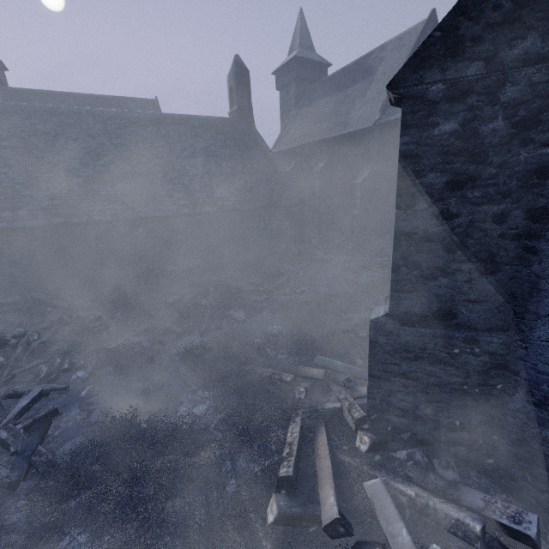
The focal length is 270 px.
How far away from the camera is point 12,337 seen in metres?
7.17

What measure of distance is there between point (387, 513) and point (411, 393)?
1.29 m

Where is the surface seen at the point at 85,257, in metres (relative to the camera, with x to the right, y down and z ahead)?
(-8.98, -0.79, 13.04)

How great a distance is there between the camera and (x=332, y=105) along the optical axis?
2180cm

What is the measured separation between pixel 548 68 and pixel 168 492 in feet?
19.1

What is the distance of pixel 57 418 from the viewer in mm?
5051

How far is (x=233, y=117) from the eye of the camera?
67.8ft

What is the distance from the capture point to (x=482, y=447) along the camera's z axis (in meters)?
3.34

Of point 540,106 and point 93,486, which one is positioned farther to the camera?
point 93,486

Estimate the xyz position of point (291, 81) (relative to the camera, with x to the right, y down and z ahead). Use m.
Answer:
(1.65, -19.01, 27.09)

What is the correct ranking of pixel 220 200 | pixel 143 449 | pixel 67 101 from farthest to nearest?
pixel 67 101
pixel 220 200
pixel 143 449

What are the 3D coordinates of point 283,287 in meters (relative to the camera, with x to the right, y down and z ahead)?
(0.35, 0.52, 10.74)

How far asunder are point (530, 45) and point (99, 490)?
649 centimetres

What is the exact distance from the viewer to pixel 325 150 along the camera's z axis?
20.9 m

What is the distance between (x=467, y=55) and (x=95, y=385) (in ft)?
25.6

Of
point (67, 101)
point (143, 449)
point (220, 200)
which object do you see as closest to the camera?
point (143, 449)

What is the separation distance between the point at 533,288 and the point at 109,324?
29.1 feet

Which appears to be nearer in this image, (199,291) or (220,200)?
(199,291)

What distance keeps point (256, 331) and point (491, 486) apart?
5556 millimetres

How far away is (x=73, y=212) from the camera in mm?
12648

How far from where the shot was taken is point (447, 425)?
3.41 meters

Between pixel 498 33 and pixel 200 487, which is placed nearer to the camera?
pixel 498 33

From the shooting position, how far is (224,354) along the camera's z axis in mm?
6355
